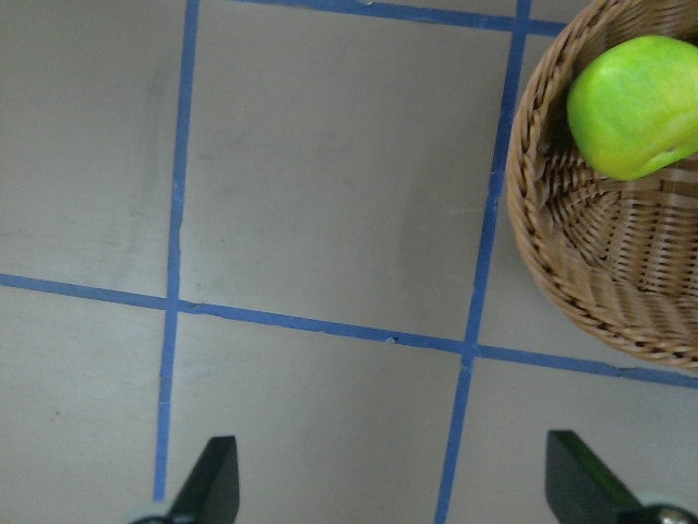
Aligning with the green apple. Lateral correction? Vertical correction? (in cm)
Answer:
right: 14.7; up: 13.5
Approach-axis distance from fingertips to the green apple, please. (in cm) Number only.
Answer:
14.0
